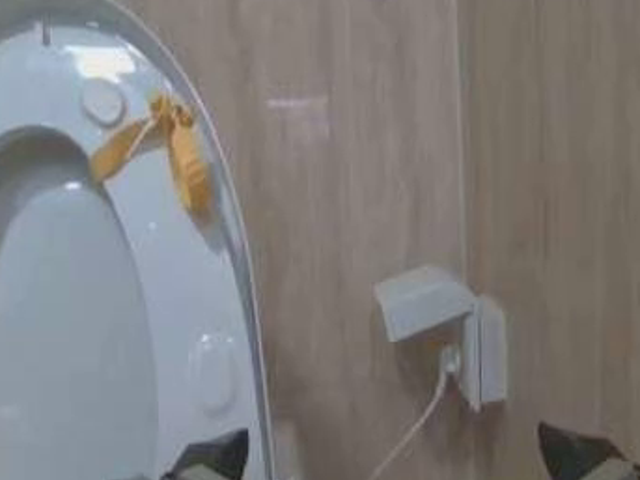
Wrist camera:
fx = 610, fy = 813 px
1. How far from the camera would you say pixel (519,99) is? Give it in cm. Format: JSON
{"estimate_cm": 62.0}
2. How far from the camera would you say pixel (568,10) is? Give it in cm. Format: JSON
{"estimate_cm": 51.7}
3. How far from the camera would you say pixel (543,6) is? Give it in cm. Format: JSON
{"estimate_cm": 56.4}
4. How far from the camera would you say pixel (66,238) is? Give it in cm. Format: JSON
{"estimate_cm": 58.7}
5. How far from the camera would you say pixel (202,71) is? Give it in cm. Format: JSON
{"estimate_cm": 82.5}
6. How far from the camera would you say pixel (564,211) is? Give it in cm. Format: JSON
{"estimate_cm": 54.0}
